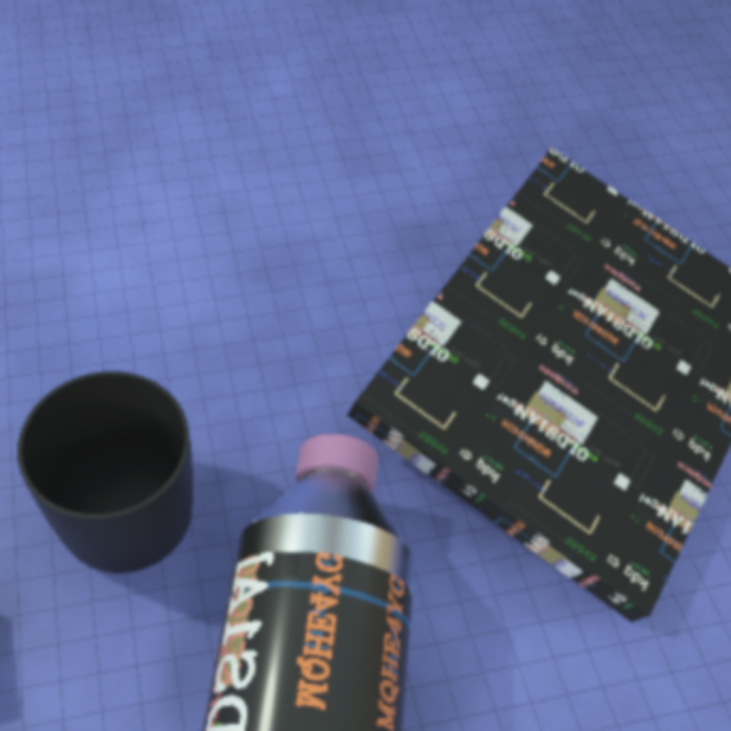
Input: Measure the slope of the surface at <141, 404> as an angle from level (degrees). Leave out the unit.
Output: 88
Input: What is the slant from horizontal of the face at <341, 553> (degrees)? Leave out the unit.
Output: 9
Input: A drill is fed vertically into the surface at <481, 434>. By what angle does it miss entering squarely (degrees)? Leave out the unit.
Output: 12
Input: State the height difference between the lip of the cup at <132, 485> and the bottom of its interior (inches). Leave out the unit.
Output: 2
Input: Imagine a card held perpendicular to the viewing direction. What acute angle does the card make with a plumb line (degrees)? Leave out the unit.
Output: 54
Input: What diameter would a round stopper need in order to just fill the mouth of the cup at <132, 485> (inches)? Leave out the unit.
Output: 2
